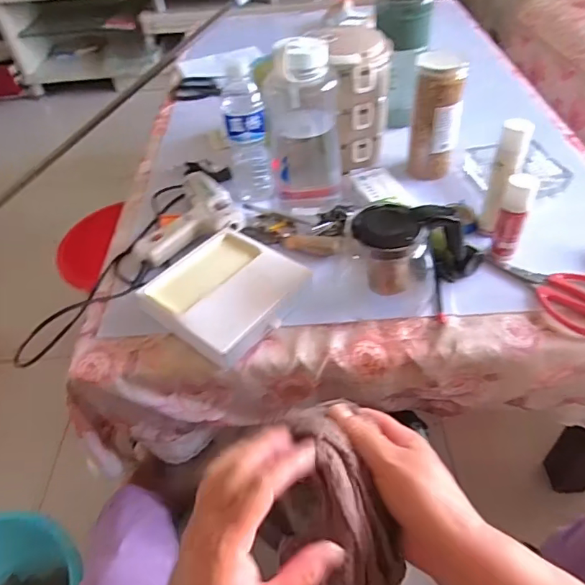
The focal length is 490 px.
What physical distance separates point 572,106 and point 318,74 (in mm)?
1004

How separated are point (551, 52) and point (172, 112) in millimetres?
1064

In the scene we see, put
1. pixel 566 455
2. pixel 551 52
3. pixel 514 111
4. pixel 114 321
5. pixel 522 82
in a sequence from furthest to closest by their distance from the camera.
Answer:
1. pixel 551 52
2. pixel 522 82
3. pixel 514 111
4. pixel 566 455
5. pixel 114 321

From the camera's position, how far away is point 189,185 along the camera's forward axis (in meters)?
0.784

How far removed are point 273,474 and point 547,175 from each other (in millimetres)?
684

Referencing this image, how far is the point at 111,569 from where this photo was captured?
1.628ft

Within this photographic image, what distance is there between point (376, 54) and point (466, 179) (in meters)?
0.246

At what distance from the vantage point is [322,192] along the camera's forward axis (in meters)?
0.748

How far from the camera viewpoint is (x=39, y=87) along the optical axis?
2.358 meters

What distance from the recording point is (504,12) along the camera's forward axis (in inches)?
74.71

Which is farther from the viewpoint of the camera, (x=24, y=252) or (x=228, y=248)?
(x=24, y=252)

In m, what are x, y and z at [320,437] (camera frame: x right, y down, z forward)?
(0.019, 0.101, 0.337)

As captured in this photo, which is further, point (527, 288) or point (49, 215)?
point (49, 215)

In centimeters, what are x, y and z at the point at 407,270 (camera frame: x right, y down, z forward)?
(13.6, -2.6, 57.5)

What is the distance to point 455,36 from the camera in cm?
120.8

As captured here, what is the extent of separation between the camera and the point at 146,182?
87.3cm

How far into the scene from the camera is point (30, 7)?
221.0cm

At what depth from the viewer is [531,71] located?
1448 millimetres

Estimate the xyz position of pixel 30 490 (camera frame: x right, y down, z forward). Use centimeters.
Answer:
(-64.9, 49.1, 120.2)

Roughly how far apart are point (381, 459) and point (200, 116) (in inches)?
36.82

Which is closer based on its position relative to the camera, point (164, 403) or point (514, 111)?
point (164, 403)

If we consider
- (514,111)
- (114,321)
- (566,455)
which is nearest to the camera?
(114,321)

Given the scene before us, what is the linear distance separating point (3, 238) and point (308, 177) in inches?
45.26
